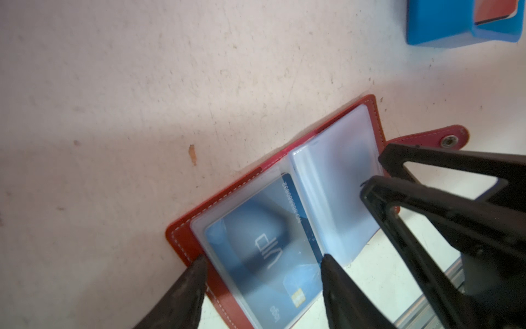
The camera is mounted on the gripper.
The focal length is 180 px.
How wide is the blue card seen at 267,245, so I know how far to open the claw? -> It's about 2.2 in across.
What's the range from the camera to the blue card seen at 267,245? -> The depth is 4.3 in.
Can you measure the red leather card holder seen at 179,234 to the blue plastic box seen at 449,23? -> The distance is about 8.2 in.
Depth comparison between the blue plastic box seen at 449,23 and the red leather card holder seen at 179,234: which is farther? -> The blue plastic box is further.
